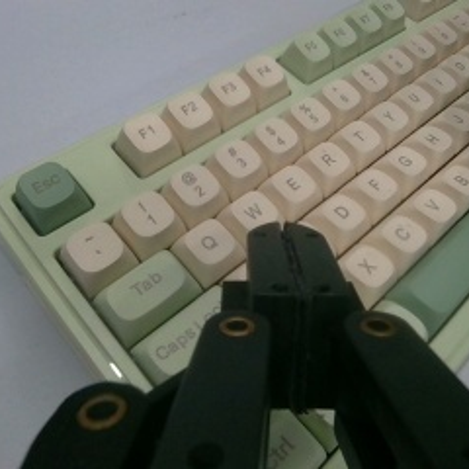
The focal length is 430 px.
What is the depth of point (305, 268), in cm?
7.9
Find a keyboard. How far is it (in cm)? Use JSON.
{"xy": [339, 137], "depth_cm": 16.4}
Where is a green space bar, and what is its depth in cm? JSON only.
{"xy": [432, 288], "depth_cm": 13.3}
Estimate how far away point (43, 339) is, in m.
0.144
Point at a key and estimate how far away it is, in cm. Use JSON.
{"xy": [143, 298], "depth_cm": 12.1}
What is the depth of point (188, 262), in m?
0.131
